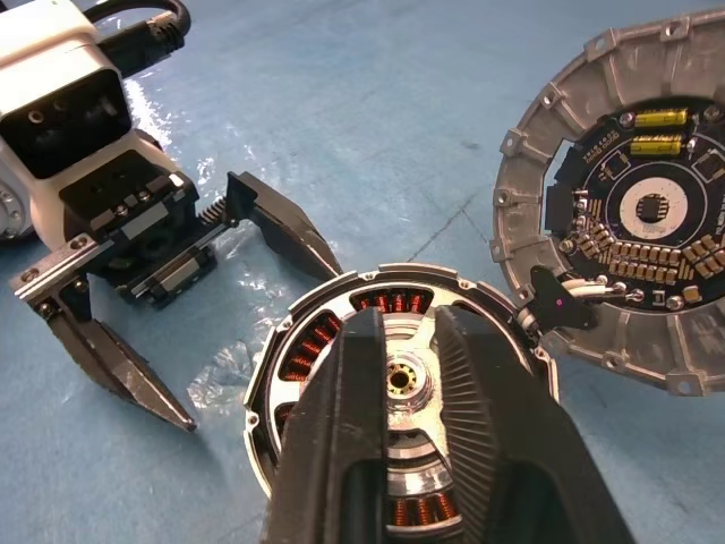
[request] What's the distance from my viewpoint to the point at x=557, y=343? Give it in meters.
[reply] I'd say 0.132 meters.
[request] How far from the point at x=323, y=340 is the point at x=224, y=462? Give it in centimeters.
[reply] Roughly 6.1 centimeters.
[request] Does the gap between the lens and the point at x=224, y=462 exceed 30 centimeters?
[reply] No.
